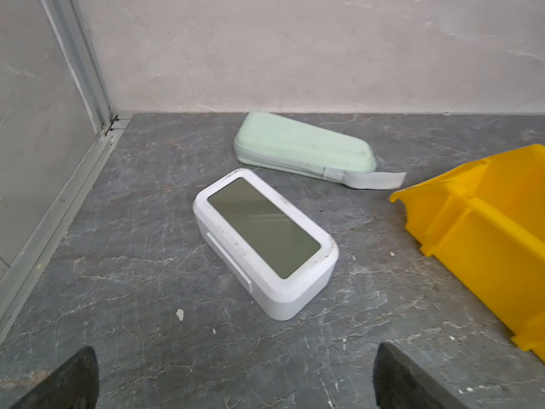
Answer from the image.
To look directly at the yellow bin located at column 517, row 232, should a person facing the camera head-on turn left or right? Left.
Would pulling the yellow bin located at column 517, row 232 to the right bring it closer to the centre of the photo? No.
